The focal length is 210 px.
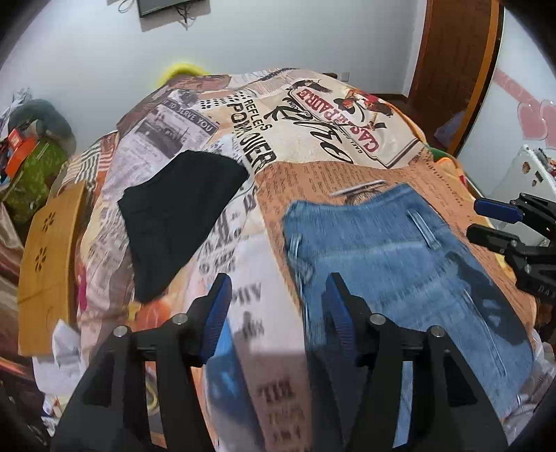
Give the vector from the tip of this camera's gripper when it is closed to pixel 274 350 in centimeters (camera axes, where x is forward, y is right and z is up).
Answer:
(2.5, -0.5, -7.0)

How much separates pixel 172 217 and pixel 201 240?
0.080 m

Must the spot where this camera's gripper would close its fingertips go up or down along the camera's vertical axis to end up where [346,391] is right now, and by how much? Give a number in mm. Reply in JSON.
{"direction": "down", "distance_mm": 67}

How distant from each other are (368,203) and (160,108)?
1.884ft

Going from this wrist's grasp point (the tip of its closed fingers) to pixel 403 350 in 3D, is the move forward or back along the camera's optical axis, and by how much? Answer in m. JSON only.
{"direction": "back", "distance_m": 0.071}

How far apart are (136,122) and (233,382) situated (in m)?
0.643

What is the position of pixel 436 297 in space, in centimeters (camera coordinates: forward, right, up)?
(13.1, 12.6, -5.8)

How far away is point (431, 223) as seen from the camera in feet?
0.593

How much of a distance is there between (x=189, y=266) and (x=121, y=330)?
230 mm

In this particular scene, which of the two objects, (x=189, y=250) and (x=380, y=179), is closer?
(x=189, y=250)

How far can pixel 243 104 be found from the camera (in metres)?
0.483

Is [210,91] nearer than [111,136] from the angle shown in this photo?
Yes

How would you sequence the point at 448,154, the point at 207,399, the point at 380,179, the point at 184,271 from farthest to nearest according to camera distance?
the point at 448,154 > the point at 380,179 > the point at 184,271 > the point at 207,399

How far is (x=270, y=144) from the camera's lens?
32.4 centimetres

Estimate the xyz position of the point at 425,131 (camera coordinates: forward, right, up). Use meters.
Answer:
(1.440, 1.293, 0.822)

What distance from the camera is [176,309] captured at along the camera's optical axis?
239 mm

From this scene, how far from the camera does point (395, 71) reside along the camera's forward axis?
1.508 metres

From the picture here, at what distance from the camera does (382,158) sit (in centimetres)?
40.0

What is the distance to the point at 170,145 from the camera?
1.484 ft

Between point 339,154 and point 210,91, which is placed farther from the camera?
point 210,91

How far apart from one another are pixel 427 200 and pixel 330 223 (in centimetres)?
28.9

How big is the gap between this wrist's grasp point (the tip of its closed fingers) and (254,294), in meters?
0.074

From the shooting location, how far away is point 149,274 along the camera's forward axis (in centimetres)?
27.0

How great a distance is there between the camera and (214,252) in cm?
25.9

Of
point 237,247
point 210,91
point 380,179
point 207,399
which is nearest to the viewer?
point 207,399

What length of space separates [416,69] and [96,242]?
258.2cm

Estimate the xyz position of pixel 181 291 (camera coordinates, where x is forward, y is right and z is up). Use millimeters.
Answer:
(251, -130, -89)
